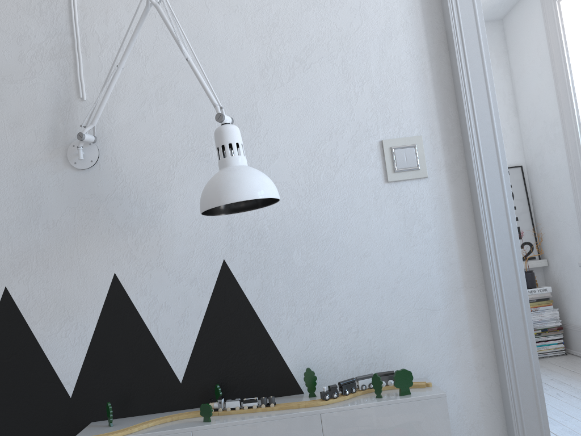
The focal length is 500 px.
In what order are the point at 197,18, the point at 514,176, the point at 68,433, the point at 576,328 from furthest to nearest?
the point at 514,176 > the point at 576,328 > the point at 197,18 > the point at 68,433

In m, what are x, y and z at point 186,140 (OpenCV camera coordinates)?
(-0.31, -0.24, 1.50)

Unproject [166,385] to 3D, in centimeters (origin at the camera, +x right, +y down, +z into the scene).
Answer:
(-36, 47, 145)

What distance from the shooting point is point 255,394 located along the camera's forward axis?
1449 millimetres

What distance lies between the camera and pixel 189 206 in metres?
1.49

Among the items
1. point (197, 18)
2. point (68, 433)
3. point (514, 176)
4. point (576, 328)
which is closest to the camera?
point (68, 433)

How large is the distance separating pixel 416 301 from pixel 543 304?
308cm

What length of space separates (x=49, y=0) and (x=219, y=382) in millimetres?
1256

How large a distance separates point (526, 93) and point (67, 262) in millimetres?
4037

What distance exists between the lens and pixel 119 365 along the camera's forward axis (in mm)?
1447

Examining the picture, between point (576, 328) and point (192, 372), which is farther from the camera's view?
point (576, 328)

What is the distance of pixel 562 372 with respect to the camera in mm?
3547

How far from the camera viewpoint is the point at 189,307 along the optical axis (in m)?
1.47

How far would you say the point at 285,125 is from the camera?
1.52 m

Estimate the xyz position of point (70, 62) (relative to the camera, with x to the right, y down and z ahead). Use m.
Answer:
(-0.66, -0.48, 1.52)

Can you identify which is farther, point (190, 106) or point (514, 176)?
point (514, 176)

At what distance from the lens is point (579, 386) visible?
3.19 meters

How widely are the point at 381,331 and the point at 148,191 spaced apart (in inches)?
31.5

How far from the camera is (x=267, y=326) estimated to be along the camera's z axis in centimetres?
147

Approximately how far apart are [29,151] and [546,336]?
12.9ft

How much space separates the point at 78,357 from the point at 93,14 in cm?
102

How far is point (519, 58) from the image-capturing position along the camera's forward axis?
4.31 meters
